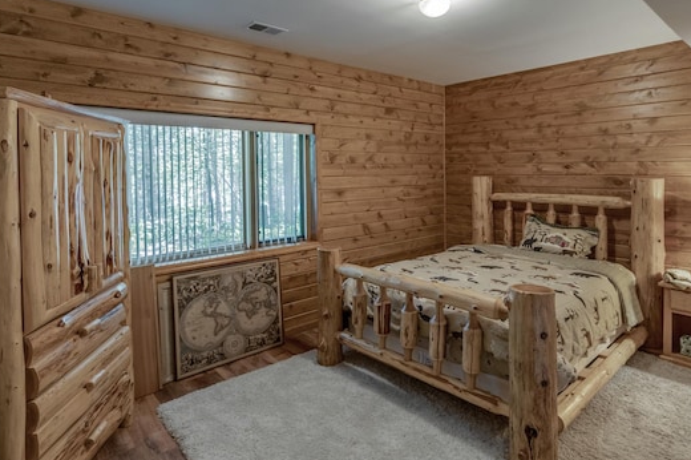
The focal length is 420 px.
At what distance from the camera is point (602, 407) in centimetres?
245

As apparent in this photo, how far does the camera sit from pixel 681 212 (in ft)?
10.3

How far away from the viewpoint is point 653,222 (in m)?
3.05

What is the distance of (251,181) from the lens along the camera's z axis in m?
3.45

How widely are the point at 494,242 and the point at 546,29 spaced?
217 cm

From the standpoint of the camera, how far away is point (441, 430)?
2295mm

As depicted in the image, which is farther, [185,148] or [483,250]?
[483,250]

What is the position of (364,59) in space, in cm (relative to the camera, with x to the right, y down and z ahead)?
(18, -153, 368)

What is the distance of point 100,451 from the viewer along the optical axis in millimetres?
2280

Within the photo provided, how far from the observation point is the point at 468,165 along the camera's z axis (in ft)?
15.2

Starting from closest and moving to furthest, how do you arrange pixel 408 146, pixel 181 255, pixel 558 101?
pixel 181 255
pixel 558 101
pixel 408 146

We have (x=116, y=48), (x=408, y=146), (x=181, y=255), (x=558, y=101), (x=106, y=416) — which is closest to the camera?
(x=106, y=416)

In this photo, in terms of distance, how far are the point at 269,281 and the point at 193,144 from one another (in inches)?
48.3

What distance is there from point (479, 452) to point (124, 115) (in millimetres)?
2874

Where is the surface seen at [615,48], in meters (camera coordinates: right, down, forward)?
(2.18, -1.47, 3.23)

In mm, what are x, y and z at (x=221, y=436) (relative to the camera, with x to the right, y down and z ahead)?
(-658, 1098, 2325)

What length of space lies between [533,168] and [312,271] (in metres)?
2.37

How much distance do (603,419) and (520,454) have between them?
770 millimetres

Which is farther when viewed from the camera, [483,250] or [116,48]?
[483,250]

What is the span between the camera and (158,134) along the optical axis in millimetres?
2986

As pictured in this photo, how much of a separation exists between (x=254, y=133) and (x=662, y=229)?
326 centimetres

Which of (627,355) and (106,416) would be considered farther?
(627,355)

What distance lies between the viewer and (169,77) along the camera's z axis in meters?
2.89
